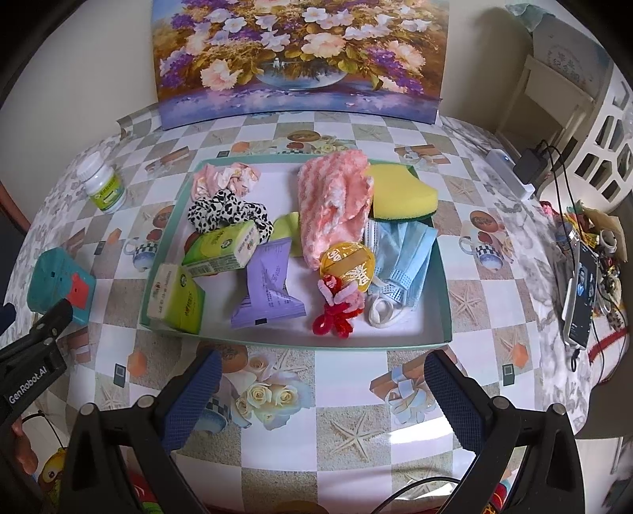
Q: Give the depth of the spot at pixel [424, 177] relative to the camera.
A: 317 millimeters
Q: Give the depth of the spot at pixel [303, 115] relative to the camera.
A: 382 millimeters
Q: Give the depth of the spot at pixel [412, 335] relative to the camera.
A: 216 millimeters
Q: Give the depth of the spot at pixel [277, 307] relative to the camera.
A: 191 millimeters
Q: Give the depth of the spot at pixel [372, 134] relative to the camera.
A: 356 millimeters
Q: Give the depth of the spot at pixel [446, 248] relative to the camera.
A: 263 millimeters
